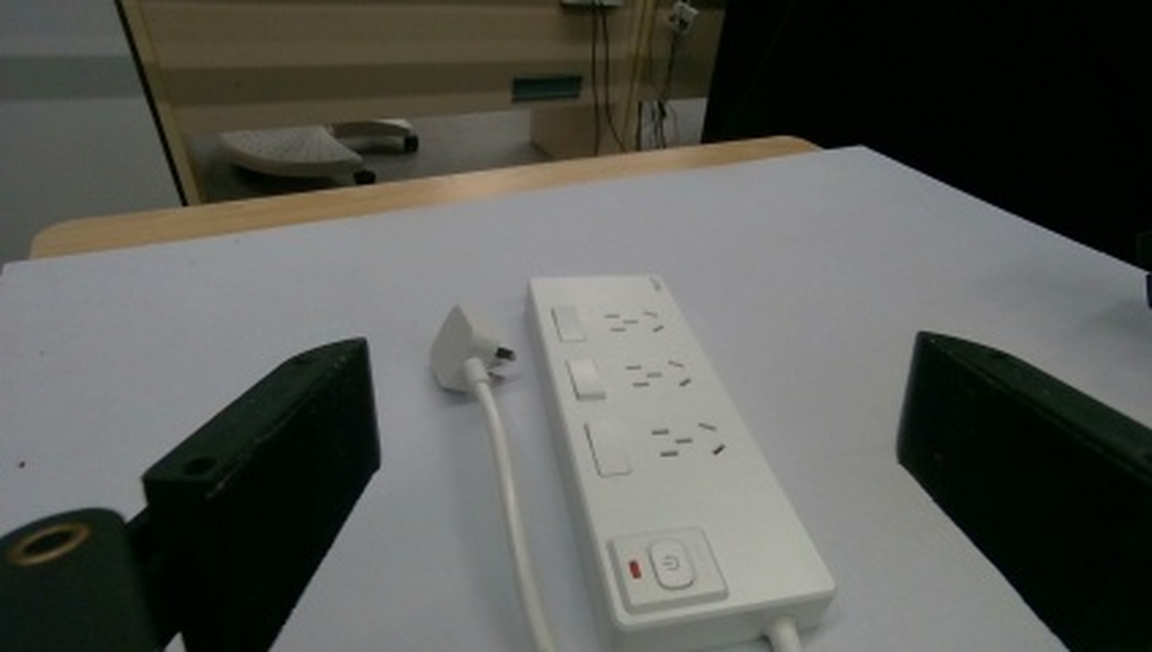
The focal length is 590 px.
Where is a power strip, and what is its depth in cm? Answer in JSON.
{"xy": [705, 569], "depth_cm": 21.2}
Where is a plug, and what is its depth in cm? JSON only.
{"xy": [465, 343], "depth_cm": 28.7}
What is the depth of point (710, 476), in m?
0.25
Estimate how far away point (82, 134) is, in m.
1.17
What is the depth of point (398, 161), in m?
2.02
